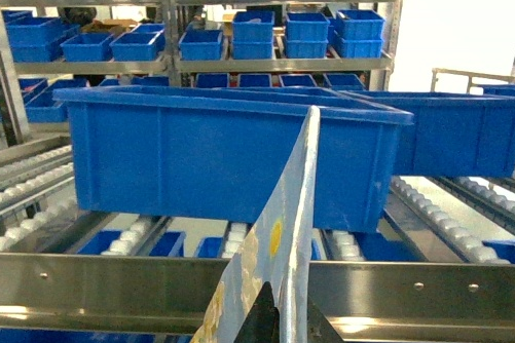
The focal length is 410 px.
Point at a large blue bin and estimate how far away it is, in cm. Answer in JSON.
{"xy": [161, 144], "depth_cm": 55.5}
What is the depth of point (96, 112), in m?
0.550
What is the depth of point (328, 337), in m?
0.076
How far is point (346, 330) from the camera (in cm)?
46.1
